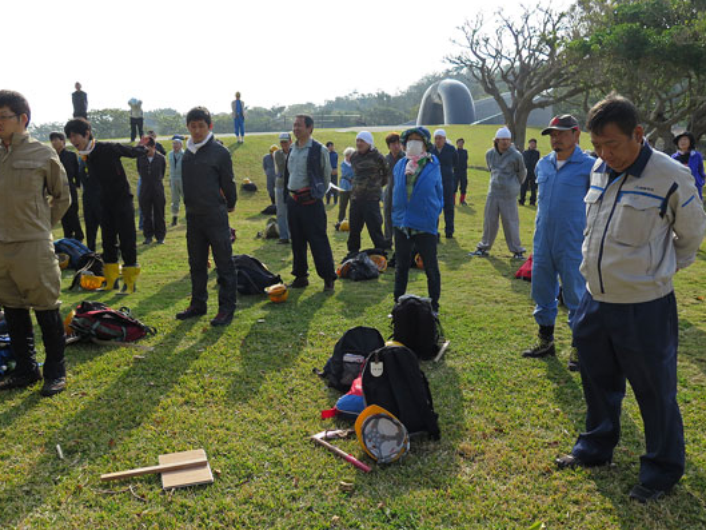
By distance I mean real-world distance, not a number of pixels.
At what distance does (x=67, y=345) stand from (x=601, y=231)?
5.18m

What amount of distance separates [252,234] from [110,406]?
29.1 ft

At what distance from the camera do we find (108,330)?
18.1 feet

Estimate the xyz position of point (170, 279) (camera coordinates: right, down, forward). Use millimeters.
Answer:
(-2995, 239, 8517)

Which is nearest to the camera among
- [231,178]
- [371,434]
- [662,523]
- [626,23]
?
[662,523]

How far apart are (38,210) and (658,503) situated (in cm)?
480

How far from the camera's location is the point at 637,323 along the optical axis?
302 cm

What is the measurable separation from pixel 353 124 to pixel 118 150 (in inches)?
2101

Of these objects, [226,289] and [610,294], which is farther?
[226,289]

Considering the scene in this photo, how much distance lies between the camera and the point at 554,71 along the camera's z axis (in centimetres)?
2995

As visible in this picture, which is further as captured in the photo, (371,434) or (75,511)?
(371,434)

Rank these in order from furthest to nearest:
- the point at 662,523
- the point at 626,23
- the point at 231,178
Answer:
the point at 626,23 → the point at 231,178 → the point at 662,523

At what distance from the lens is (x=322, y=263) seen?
7.60 metres

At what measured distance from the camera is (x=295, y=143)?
7471 millimetres

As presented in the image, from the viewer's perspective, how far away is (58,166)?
14.1 ft

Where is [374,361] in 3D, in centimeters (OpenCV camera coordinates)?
(16, 72, 395)

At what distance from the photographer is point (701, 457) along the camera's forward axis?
3.56m

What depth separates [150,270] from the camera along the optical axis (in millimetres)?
9150

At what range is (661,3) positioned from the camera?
2238 cm

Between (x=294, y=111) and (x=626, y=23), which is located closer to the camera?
(x=626, y=23)

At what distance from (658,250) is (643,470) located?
4.37 ft

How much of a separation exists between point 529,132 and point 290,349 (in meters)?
50.5

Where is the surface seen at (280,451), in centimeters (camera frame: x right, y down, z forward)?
(-50, 129, 363)
